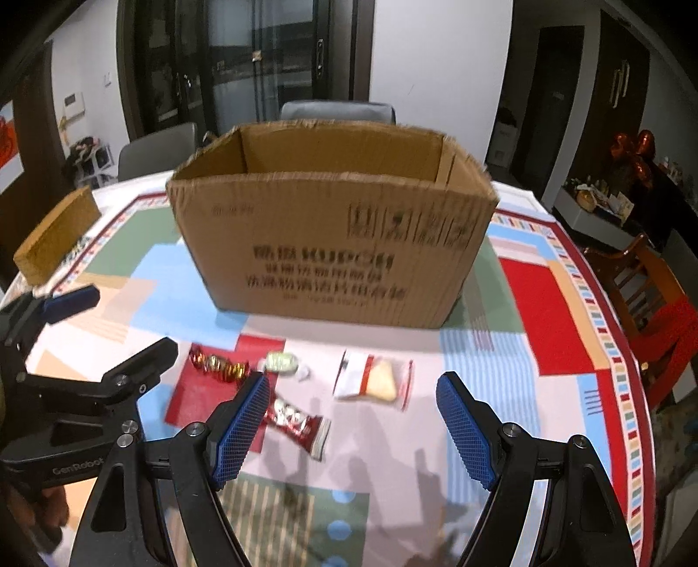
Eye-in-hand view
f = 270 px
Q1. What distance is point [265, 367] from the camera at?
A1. 215mm.

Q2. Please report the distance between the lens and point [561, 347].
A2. 239mm.

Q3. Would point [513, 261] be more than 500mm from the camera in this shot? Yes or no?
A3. No.

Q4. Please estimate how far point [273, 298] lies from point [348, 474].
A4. 158mm.

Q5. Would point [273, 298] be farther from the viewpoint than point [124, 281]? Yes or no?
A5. No.

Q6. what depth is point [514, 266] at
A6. 326mm.

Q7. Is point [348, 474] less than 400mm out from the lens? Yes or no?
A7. Yes.

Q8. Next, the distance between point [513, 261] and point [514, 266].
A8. 11mm.

